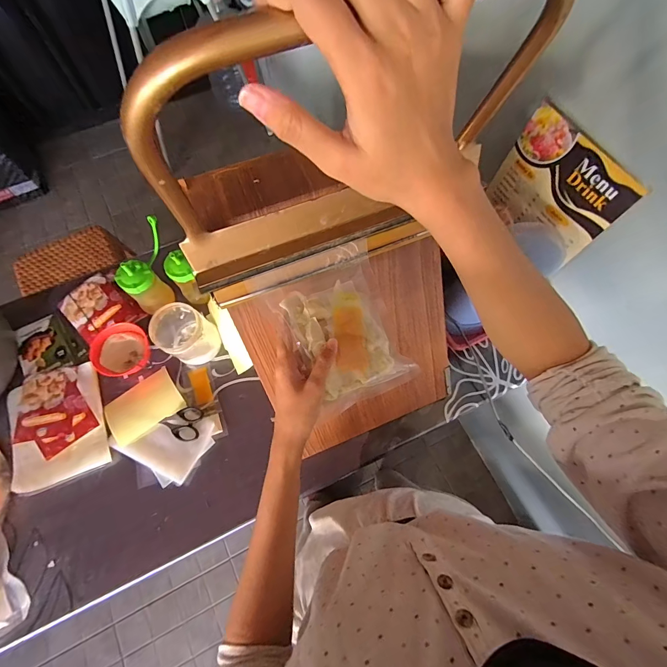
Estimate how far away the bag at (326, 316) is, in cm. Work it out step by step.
Edges: (303, 260), (364, 400)
Actual span ≈ 17.4 cm
Apparent span = √((364 - 303)² + (400 - 260)²) = 153 px
Focal length ≈ 350 px
Distance = focal length · actual span / apparent span = 350 · 17.4 / 153 = 39.8 cm
